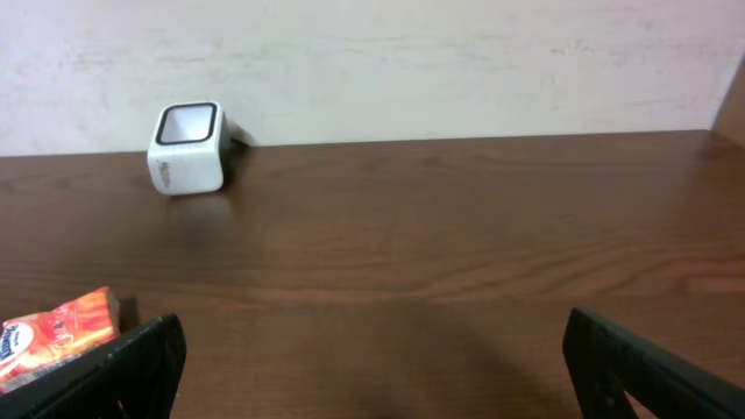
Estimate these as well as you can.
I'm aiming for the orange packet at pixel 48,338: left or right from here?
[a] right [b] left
[b] left
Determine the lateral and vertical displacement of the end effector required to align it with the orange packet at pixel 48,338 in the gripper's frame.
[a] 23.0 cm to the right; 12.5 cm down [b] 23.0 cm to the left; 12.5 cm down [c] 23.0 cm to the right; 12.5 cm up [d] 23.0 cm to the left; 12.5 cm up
[b] 23.0 cm to the left; 12.5 cm down
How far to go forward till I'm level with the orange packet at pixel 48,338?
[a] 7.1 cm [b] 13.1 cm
[b] 13.1 cm
